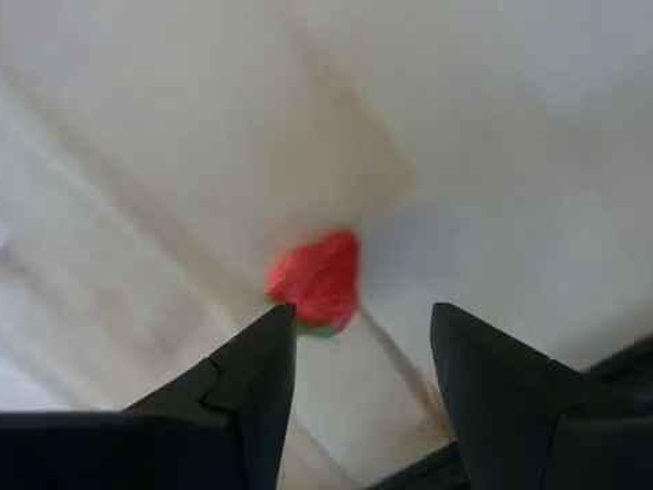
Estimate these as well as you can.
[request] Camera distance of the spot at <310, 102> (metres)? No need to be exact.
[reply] 0.14
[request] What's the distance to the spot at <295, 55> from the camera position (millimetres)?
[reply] 137
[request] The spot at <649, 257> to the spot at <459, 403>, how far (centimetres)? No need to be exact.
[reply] 12
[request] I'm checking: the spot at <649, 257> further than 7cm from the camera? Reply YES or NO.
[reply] YES
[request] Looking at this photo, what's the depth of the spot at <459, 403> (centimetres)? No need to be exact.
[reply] 9
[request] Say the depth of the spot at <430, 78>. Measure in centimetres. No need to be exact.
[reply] 14
